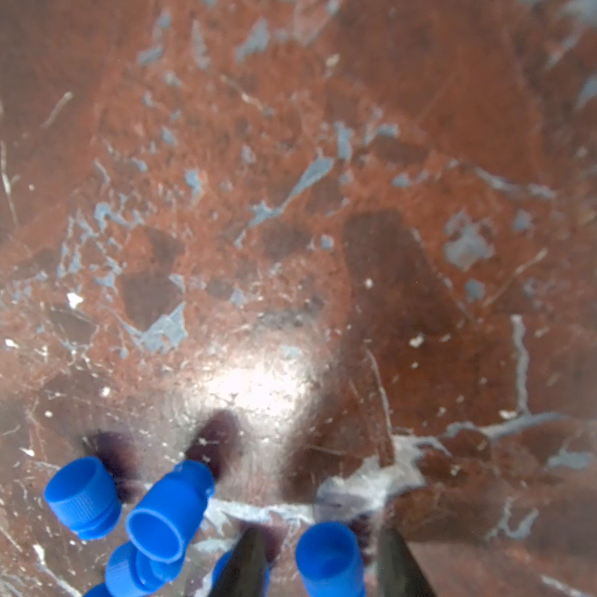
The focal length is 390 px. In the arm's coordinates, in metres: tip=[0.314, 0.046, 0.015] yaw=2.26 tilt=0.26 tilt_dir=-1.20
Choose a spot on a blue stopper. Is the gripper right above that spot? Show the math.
Blue stopper: pixel (328, 554)
Spot straight below the gripper: (319, 544)
Gap right in the image: about 0.002 m
Gap up in the image: about -0.002 m
Image right, in the arm's axes = (cos(yaw), sin(yaw)) = (cos(2.26), sin(2.26)) = (-0.636, 0.772)
Image up, in the arm's axes = (-sin(yaw), cos(yaw)) = (-0.772, -0.636)
Move = gap right * image right + gap up * image up = 0.002 * (-0.636, 0.772) + (-0.002) * (-0.772, -0.636) = (0.000, 0.003) m
Target = tip + move = (0.314, 0.046) + (0.000, 0.003) = (0.314, 0.049) m
Length of the move = sqrt(0.000^2 + 0.003^2) = 0.003 m
Lined up (within 0.02 m)? 0.003 < 0.02, so yes
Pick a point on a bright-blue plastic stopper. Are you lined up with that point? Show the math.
Bright-blue plastic stopper: pixel (81, 496)
Spot straight below the gripper: (319, 544)
Gap right in the image: about -0.066 m
Gap up in the image: about 0.001 m
Image right, in the arm's axes = (cos(yaw), sin(yaw)) = (cos(2.26), sin(2.26)) = (-0.636, 0.772)
Image up, in the arm's axes = (-sin(yaw), cos(yaw)) = (-0.772, -0.636)
Move = gap right * image right + gap up * image up = -0.066 * (-0.636, 0.772) + 0.001 * (-0.772, -0.636) = (0.041, -0.052) m
Target = tip + move = (0.314, 0.046) + (0.041, -0.052) = (0.355, -0.006) m
Length of the move = sqrt(0.041^2 + (-0.052)^2) = 0.066 m
Lined up (within 0.02 m)? 0.066 >= 0.02, so no
